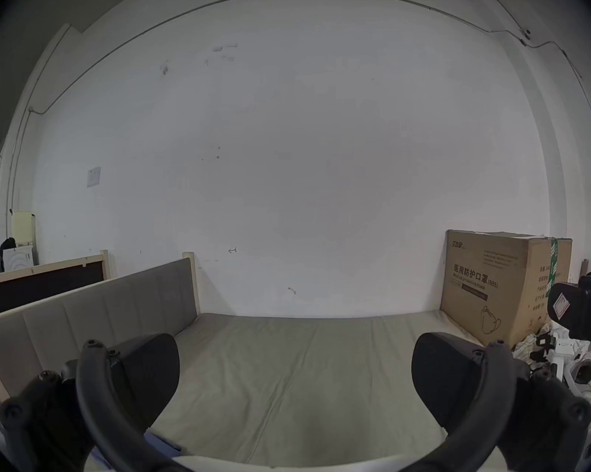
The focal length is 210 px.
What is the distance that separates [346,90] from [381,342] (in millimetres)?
1355

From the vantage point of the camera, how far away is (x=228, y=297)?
3.809ft

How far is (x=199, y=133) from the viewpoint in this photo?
1.11 m

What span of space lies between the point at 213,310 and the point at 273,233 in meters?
0.62

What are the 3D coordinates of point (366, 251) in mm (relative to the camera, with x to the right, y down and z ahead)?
(381, 85, 1078)

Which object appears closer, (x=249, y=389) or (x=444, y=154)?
(x=249, y=389)

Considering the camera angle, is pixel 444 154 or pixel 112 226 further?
pixel 112 226

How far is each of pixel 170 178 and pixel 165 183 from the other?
0.165ft

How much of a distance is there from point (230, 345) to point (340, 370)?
1.598ft

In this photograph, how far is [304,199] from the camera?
1.09 m

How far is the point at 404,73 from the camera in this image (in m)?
0.96

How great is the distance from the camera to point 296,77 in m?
1.04

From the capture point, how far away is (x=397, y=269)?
42.12 inches

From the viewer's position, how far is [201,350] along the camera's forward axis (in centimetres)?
76.2

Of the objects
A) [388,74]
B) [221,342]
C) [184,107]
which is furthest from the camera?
[184,107]

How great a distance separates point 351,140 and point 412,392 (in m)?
1.17

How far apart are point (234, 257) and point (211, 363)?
1.973ft

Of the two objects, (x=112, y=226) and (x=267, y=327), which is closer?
(x=267, y=327)

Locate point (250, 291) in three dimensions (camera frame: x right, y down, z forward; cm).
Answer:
(-25.7, 32.0, 114.7)

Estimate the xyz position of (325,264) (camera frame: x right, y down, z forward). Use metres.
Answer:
(0.162, 0.152, 1.101)

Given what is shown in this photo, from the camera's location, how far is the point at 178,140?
3.695ft

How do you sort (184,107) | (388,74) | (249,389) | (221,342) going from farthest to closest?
(184,107)
(388,74)
(221,342)
(249,389)

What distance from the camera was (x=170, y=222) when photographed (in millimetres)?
1164
